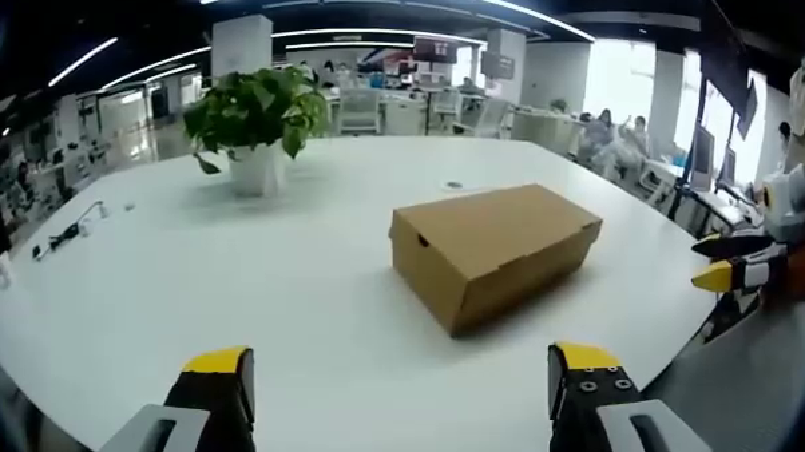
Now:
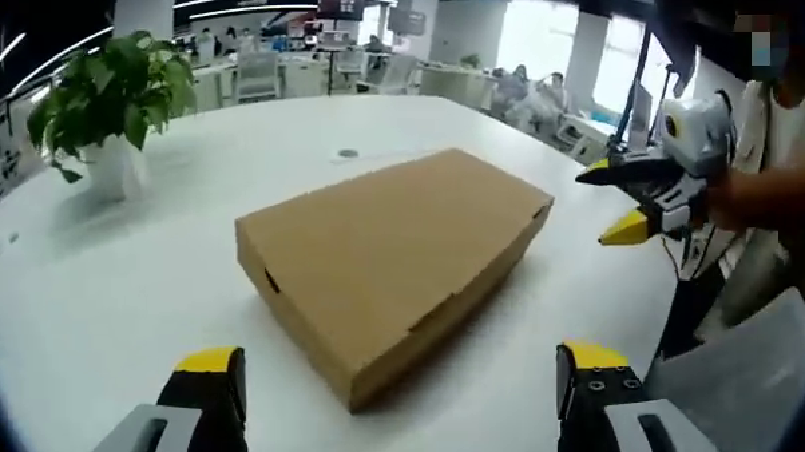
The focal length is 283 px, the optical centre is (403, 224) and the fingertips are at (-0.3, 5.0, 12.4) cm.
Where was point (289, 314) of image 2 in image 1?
[426, 263]
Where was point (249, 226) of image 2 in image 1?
[403, 214]
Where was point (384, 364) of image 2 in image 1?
[482, 292]
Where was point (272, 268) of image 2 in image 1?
[422, 233]
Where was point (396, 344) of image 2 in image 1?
[491, 272]
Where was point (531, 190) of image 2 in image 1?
[585, 213]
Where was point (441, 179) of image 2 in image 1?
[525, 202]
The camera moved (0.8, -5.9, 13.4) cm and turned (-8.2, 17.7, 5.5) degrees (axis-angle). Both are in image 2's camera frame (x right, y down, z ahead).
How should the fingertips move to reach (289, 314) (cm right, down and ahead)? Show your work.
Match in image 1: (426, 263)
Lens distortion: too large to triangulate
Depth ≈ 16.3 cm
Right of the camera ≈ -7.2 cm
Down from the camera ≈ 5.7 cm
Offset = (right, down, depth) − fingertips = (-7.2, 5.7, 16.3) − (-0.3, 5.0, 12.4) = (-6.9, 0.7, 3.9) cm
Would closing now pinch that exact spot? no
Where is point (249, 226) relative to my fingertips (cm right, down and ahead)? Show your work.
Match in image 1: (403, 214)
Lens distortion: too large to triangulate
Depth ≈ 18.8 cm
Right of the camera ≈ -11.4 cm
Down from the camera ≈ 0.1 cm
Offset = (right, down, depth) − fingertips = (-11.4, 0.1, 18.8) − (-0.3, 5.0, 12.4) = (-11.1, -4.9, 6.4) cm
Would closing now pinch that exact spot? no
